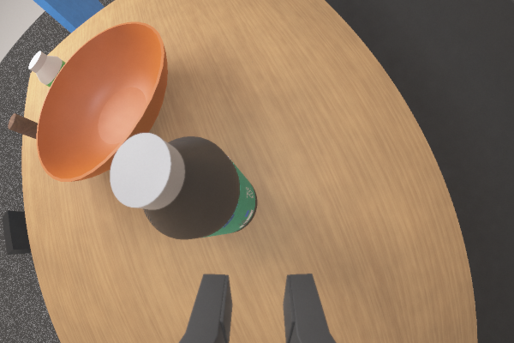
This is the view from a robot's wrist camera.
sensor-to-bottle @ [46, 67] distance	8.0 inches
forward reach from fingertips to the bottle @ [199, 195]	1.0 inches
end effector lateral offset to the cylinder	left 14.5 inches
